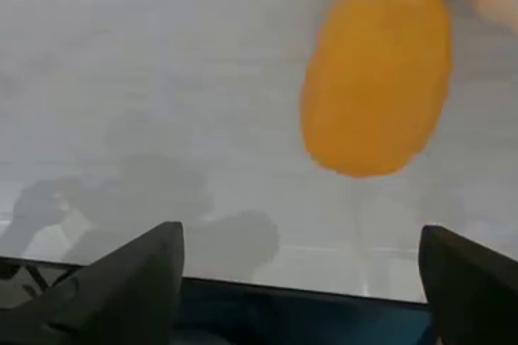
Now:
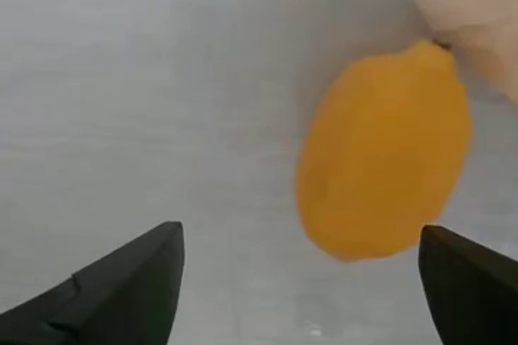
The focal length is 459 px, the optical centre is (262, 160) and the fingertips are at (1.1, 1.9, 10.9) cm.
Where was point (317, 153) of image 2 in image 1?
[310, 84]
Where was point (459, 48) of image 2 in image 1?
out of view
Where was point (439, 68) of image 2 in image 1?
out of view
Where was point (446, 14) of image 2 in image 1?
out of view
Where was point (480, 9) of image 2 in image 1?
out of view
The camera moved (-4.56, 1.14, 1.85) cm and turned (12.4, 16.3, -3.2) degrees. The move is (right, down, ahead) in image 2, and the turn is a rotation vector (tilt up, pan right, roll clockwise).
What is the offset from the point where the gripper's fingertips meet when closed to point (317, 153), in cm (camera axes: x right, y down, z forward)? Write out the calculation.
Match in image 1: (310, 84)
Lens distortion: small
With the camera's turn undone = (310, 84) rotated by (-12.4, -16.3, 3.2) degrees = (179, 184)
Parallax in x = 179 - 317 = -138 px
Pixels from centre = 179 - 262 = -83 px
Depth = (focal length * move right - pixels from centre * move ahead) / parallax = (459 * (-4.56) - (-83) * 1.85) / (-138) = (-2093.04 - (-153.55)) / (-138) = -1939.49 / (-138) = 14.1 cm
Right of the camera = (x - centre x) * depth / focal length = (317 - 262) * 14.1 / 459 = 1.7 cm
Down from the camera = (y - centre y) * depth / focal length = (153 - 160) * 14.1 / 459 = -0.2 cm
Offset = (right, down, depth) - fingertips = (1.7, -0.2, 14.1) - (1.1, 1.9, 10.9) = (0.6, -2.1, 3.2) cm
Would closing now pinch that exact spot? no
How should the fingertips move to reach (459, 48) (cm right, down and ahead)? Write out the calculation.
Match in image 1: out of view, so can't triangulate
Depth by eye ≈ 14.4 cm
Right of the camera = (x - centre x) * depth / focal length = (459 - 262) * 14.4 / 459 = 6.2 cm
Down from the camera = (y - centre y) * depth / focal length = (48 - 160) * 14.4 / 459 = -3.5 cm
Offset = (right, down, depth) - fingertips = (6.2, -3.5, 14.4) - (1.1, 1.9, 10.9) = (5.1, -5.4, 3.5) cm
Would closing now pinch that exact spot? no
